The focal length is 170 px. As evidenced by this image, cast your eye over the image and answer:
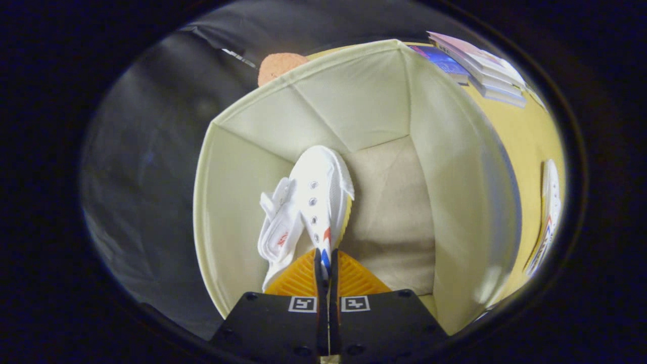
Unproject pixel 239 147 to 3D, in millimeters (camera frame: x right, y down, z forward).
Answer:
(-91, -49, 151)

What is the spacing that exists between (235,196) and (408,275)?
0.792ft

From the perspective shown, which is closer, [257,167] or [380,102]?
[380,102]

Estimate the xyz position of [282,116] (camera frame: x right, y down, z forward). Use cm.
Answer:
(-4.1, -7.5, 13.3)

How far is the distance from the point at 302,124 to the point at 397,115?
9.8 centimetres

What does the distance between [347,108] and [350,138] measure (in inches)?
2.17

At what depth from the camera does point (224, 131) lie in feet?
0.432

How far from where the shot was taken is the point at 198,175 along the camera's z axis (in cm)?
11.2

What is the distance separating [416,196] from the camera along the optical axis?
0.184 metres

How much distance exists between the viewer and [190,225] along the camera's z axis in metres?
0.349

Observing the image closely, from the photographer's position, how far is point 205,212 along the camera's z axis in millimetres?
115

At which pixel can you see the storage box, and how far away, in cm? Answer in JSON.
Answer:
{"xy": [374, 101], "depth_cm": 12.4}

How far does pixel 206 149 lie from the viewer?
0.117 meters

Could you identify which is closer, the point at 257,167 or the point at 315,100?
the point at 315,100

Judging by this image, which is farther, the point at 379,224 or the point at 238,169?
the point at 379,224

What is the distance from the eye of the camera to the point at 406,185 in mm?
190

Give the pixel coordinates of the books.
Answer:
(480, 66)

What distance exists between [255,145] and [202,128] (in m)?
0.379

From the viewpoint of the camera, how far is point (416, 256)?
6.94 inches
